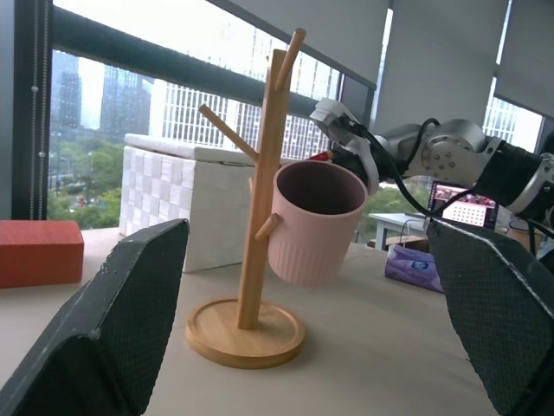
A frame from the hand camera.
What distance separates the mug tree at pixel (x=260, y=217) from the camera?
Roughly 33.2 cm.
Work out how far the spot at (x=67, y=269) is from the camera's viewpoint.
Roughly 42.6 cm.
Length of the straight line joining the spot at (x=464, y=332) and the mug tree at pixel (x=260, y=217)?
Roughly 26.0 cm.
What's the depth to the spot at (x=244, y=307)?
Roughly 35.9 cm.
Which is further into the scene, the spot at (x=149, y=45) or the spot at (x=151, y=146)?
The spot at (x=149, y=45).
